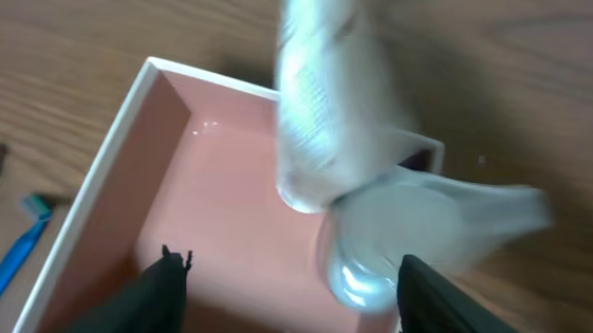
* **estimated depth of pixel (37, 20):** 12.8 in
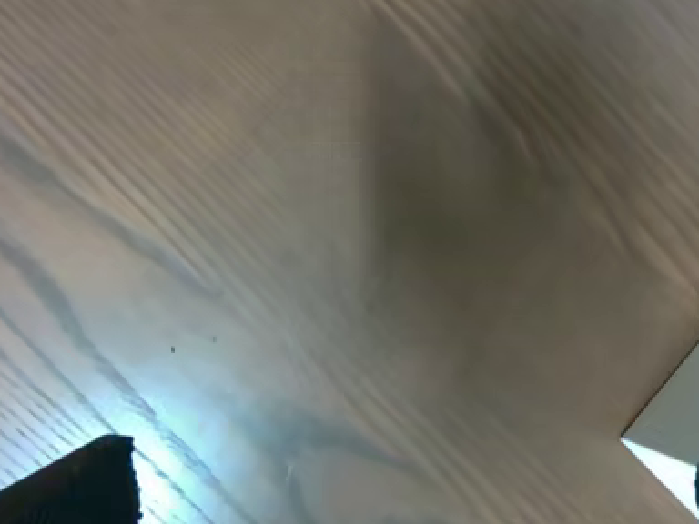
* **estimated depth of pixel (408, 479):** 13.0 in
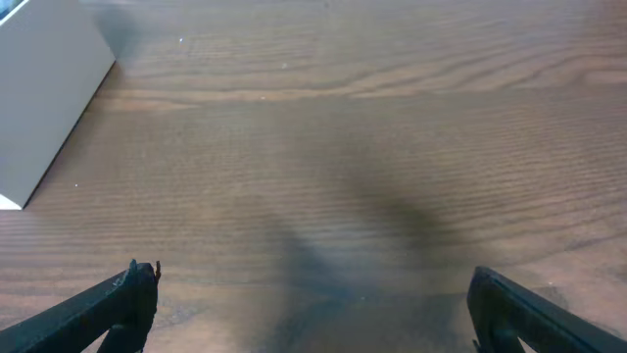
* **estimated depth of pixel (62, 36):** 10.9 in
